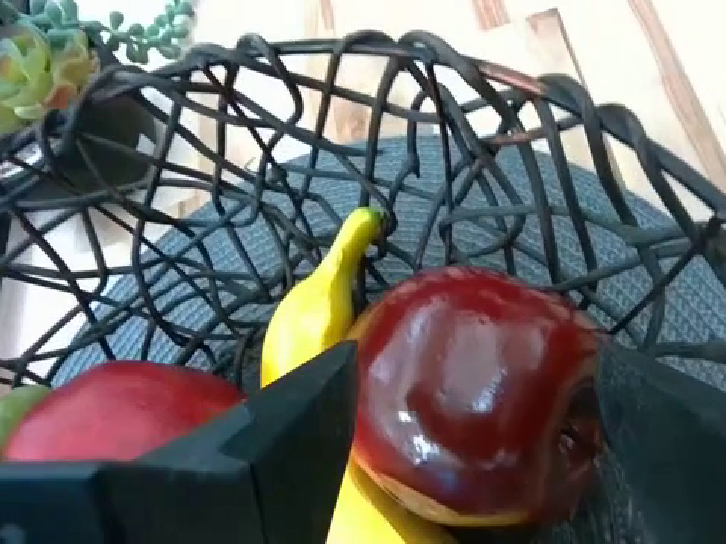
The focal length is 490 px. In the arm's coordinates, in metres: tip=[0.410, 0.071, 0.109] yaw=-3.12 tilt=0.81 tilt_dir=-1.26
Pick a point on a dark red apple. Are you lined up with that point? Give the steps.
Dark red apple: at (477, 396)
Spot straight below the gripper: (490, 373)
Gap right in the picture ≈ -0.004 m
Gap up in the picture ≈ -0.006 m
Picture right, in the arm's axes = (cos(yaw), sin(yaw)) = (cos(-3.12), sin(-3.12)) = (-1.000, -0.022)
Picture up, in the arm's axes = (-sin(yaw), cos(yaw)) = (0.022, -1.000)
Move = gap right × picture right + gap up × picture up = -0.004 × (-1.000, -0.022) + (-0.006) × (0.022, -1.000) = (0.004, 0.006) m
New position = tip + move = (0.410, 0.071) + (0.004, 0.006) = (0.414, 0.077) m
Length of the move = √(0.004² + 0.006²) = 0.007 m
Lined up (within 0.02 m)? 0.007 < 0.02, so yes
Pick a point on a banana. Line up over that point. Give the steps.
Banana: at (316, 309)
Spot straight below the gripper: (490, 373)
Gap right in the picture ≈ -0.053 m
Gap up in the picture ≈ 0.024 m
Picture right, in the arm's axes = (cos(yaw), sin(yaw)) = (cos(-3.12), sin(-3.12)) = (-1.000, -0.022)
Picture up, in the arm's axes = (-sin(yaw), cos(yaw)) = (0.022, -1.000)
Move = gap right × picture right + gap up × picture up = -0.053 × (-1.000, -0.022) + 0.024 × (0.022, -1.000) = (0.054, -0.023) m
New position = tip + move = (0.410, 0.071) + (0.054, -0.023) = (0.464, 0.048) m
Length of the move = √(0.054² + (-0.023)²) = 0.059 m
Lined up already (within 0.02 m)? 0.059 ≥ 0.02, so no
